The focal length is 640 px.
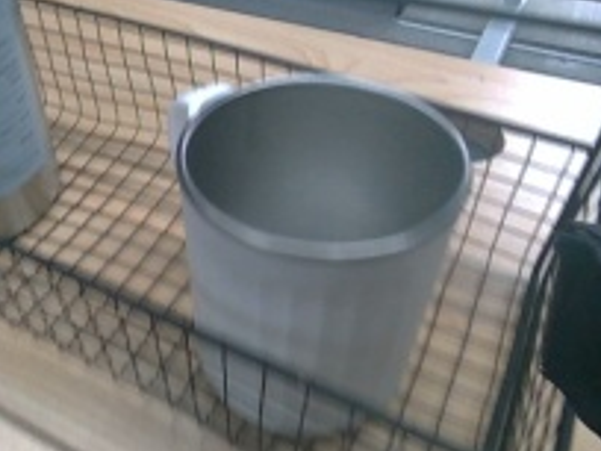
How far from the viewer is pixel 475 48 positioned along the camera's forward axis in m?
1.731

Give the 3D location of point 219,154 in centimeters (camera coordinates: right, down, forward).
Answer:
(-2.9, -2.5, 22.1)

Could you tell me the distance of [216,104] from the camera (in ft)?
0.699

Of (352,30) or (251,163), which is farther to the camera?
(352,30)

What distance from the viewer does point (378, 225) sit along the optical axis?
243 millimetres

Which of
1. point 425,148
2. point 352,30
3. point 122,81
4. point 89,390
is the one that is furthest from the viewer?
point 352,30

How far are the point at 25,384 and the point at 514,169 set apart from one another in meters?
0.267

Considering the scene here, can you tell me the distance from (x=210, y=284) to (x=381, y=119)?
0.277 ft

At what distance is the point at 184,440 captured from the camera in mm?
234

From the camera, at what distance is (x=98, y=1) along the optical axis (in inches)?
19.06

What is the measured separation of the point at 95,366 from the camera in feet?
0.826

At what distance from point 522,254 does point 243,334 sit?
17.1cm

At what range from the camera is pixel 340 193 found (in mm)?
247

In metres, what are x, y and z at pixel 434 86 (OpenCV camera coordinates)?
(0.082, -0.087, 0.417)

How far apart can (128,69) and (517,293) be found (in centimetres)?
26.9

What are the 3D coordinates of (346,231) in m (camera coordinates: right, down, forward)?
(0.016, 0.002, 0.252)

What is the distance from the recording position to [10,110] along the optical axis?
0.843ft

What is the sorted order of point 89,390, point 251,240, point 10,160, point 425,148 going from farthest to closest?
point 10,160, point 89,390, point 425,148, point 251,240

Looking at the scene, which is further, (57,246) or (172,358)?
(57,246)

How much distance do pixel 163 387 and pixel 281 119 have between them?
0.373ft

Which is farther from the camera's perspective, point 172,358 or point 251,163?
point 172,358

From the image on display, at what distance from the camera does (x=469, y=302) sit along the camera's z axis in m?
0.294

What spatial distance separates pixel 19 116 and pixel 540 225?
0.249m
